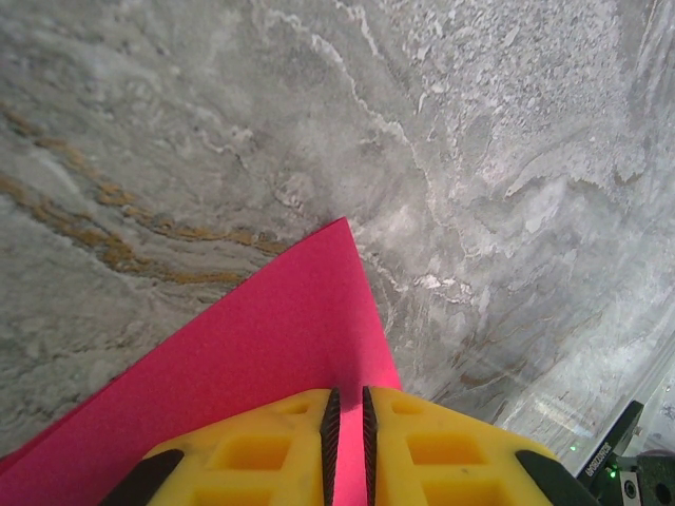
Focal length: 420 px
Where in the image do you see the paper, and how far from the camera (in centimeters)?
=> (264, 337), 7.5 cm
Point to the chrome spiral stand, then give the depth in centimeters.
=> No chrome spiral stand in view.
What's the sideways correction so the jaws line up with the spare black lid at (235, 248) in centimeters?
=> Spare black lid not visible.
